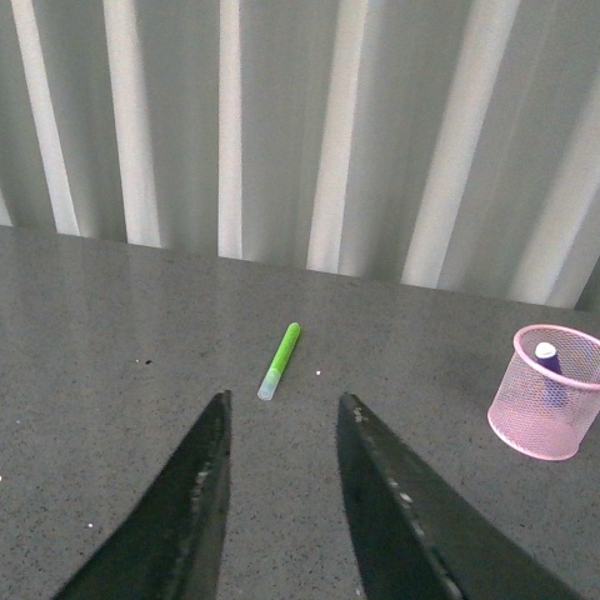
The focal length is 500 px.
Could you estimate how far the pink cup is from the fingertips of the gripper?
A) 17 inches
B) 28 inches
C) 47 inches
Answer:
A
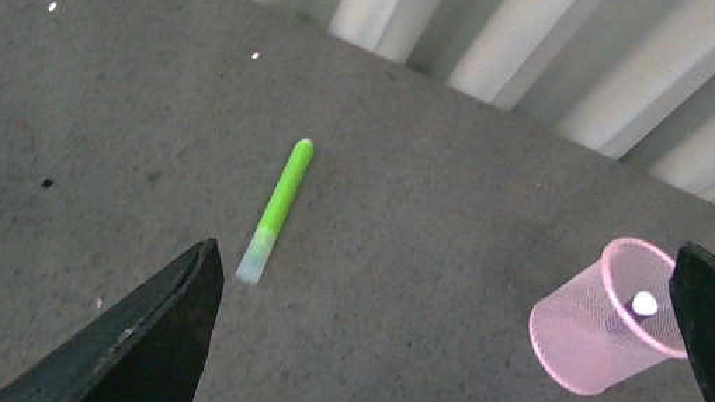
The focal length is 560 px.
Could you estimate how far the pink cup is from the fingertips of the gripper?
A) 6 inches
B) 13 inches
C) 3 inches
D) 1 inch
Answer:
B
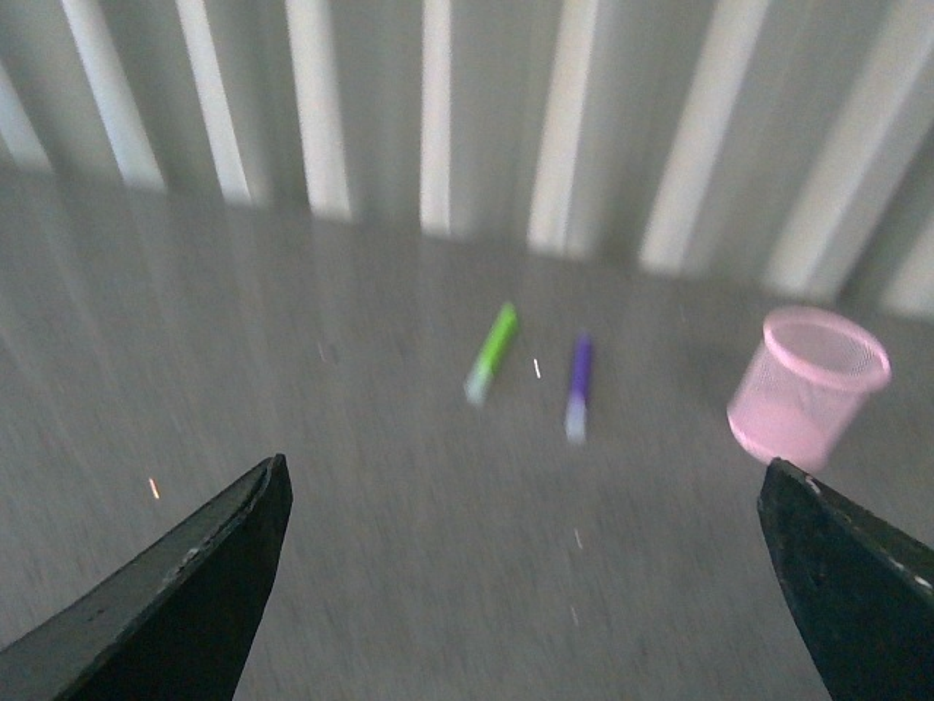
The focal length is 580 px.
Could you estimate how far the pink cup is from the fingertips of the gripper?
A) 16 inches
B) 9 inches
Answer:
A
